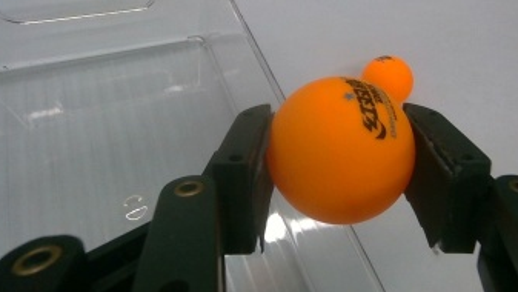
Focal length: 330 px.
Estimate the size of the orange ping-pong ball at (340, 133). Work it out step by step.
Physical span ≈ 3.3 cm
Edge pixels: (339, 77), (342, 223)
Span in the image = sqrt((342 - 339)^2 + (223 - 77)^2) = 146 px
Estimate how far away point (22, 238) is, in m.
0.171
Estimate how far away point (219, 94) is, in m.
0.245
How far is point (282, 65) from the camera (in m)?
0.274
